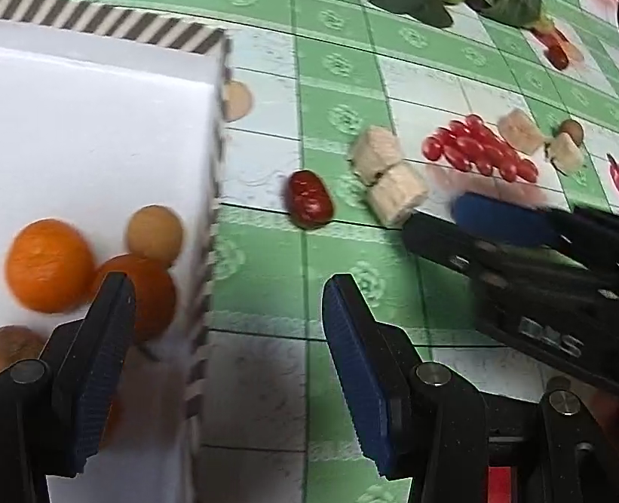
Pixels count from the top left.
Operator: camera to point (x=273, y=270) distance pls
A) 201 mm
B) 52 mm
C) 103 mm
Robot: A
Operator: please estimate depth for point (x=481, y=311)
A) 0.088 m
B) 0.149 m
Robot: B
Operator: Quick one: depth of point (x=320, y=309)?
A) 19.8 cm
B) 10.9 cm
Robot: A
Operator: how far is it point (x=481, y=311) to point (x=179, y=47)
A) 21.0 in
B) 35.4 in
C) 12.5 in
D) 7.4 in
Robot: D
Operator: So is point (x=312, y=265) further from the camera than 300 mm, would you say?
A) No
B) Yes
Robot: A
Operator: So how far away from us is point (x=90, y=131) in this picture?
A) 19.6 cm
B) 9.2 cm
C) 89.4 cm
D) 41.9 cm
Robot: A
